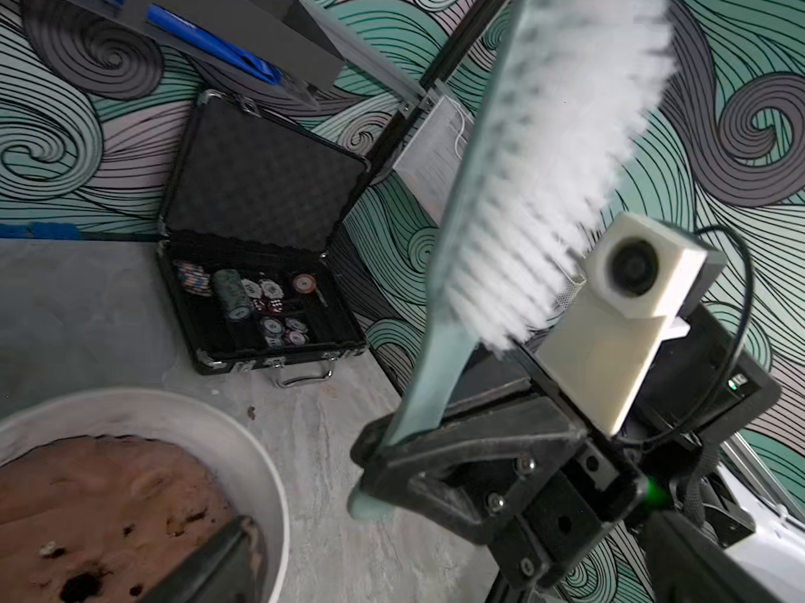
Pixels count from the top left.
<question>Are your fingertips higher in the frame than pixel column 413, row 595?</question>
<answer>Yes.</answer>
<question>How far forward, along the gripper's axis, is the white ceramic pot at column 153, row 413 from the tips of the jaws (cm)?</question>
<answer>About 18 centimeters.</answer>
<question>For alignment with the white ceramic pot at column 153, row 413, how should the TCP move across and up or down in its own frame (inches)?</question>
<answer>Shift 9 inches to the left and 5 inches down.</answer>
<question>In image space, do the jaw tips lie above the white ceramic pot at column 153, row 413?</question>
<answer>No.</answer>
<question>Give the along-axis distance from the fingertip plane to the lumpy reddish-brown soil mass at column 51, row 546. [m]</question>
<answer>0.10 meters.</answer>
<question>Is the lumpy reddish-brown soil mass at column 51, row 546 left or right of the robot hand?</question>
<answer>Easy: left.</answer>
